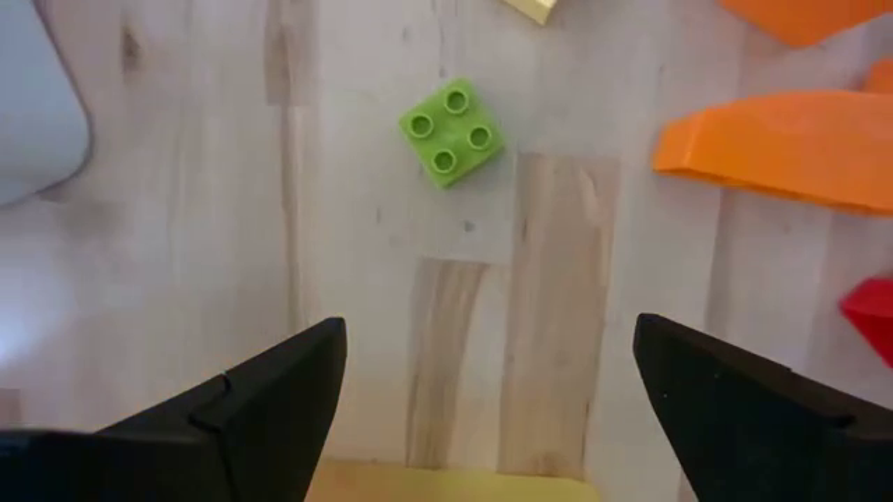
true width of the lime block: 3 cm.
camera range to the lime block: 17 cm.
